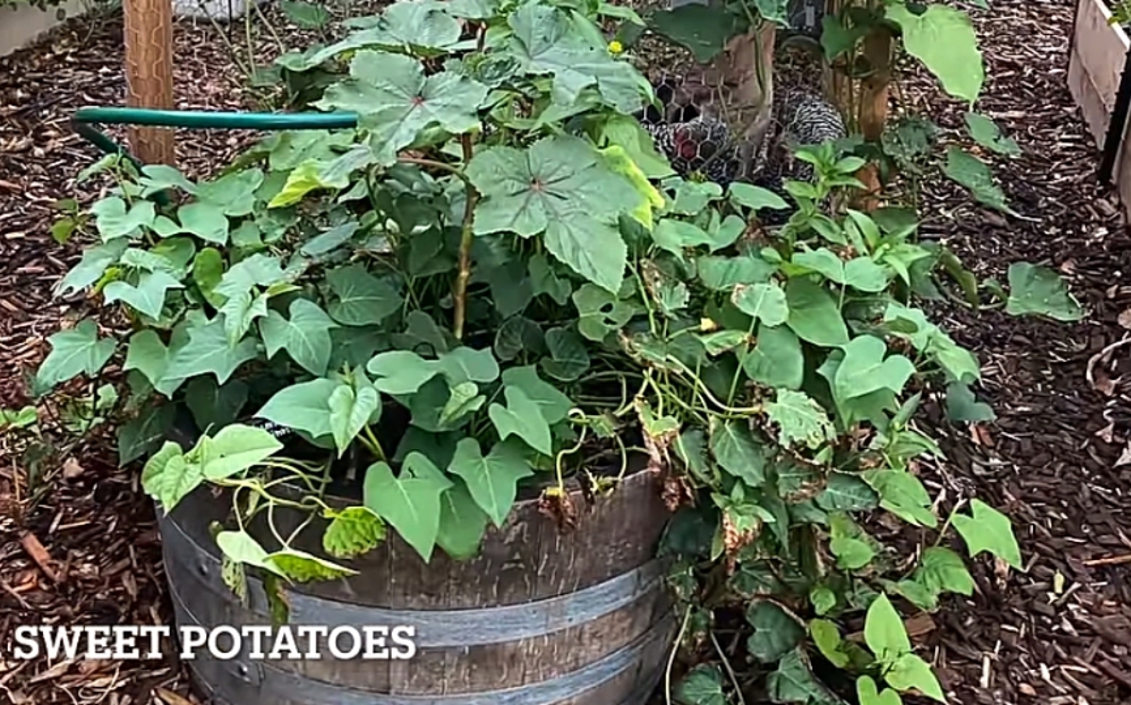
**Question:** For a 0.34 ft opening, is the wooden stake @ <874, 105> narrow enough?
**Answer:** yes

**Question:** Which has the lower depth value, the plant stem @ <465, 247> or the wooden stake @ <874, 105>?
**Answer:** The plant stem is the nearer one.

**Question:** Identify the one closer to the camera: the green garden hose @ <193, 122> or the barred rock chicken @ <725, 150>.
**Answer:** Pretty sure it's the green garden hose.

